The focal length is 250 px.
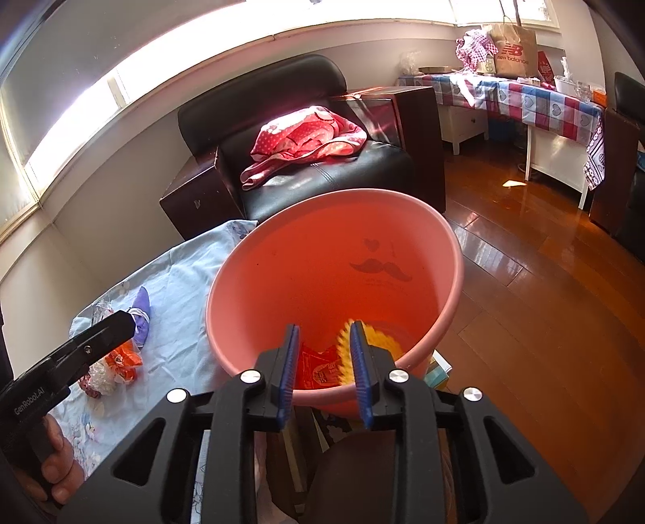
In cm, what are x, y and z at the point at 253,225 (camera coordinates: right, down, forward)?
(-11.5, -6.7, 39.8)

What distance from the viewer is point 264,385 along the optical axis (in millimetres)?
75

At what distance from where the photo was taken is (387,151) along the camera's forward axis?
732 millimetres

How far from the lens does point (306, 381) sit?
25.0 cm

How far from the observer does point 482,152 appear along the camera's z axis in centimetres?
124.7

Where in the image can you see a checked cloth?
(524, 100)

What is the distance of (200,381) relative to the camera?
0.606 ft

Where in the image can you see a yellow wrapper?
(383, 341)

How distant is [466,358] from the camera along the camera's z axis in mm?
547

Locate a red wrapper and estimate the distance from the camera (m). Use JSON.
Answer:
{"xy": [318, 369], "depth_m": 0.272}

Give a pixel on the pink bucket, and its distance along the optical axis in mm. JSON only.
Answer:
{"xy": [334, 198], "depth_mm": 276}

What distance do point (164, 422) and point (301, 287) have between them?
27.2 centimetres

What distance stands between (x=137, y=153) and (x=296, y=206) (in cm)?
119.2

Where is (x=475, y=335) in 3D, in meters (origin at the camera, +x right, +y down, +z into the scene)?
(0.423, 0.194, 0.578)

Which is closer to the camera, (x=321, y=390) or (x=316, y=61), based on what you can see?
(x=321, y=390)

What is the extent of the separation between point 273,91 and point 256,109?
0.388 ft

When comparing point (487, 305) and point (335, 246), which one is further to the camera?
point (487, 305)

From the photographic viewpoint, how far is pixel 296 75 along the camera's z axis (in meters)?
0.894

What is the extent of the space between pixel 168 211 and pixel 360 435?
64.1 centimetres

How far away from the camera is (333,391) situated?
0.121 meters

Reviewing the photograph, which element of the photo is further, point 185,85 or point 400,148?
point 185,85
